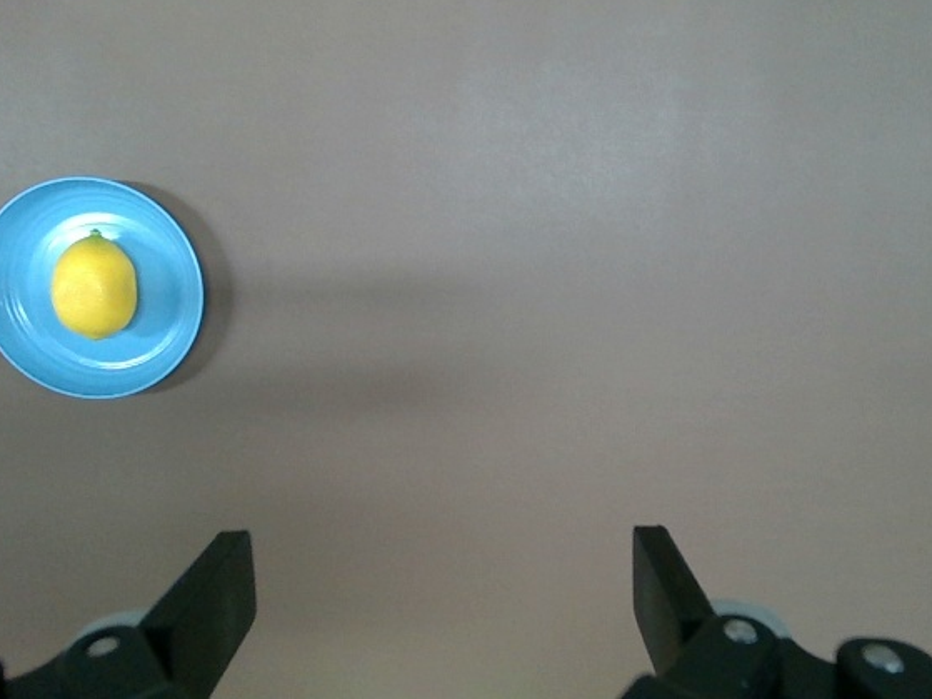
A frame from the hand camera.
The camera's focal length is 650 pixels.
| line length the blue plate @ x=167, y=301 to the lemon @ x=97, y=286 | 66 mm. |
| the lemon width estimate | 76 mm. |
| the blue plate z distance from camera | 583 mm. |
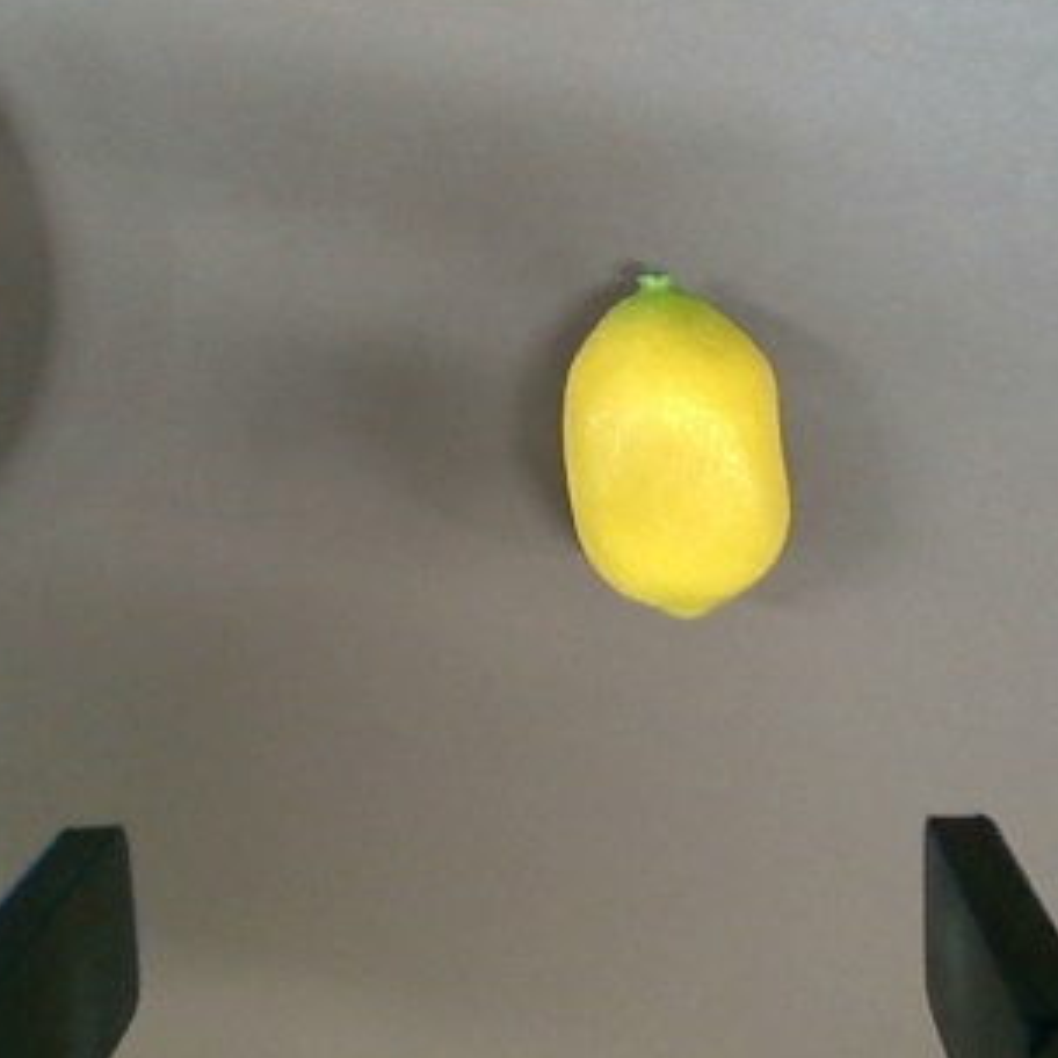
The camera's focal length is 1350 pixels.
| the lemon z distance from camera | 330 mm. |
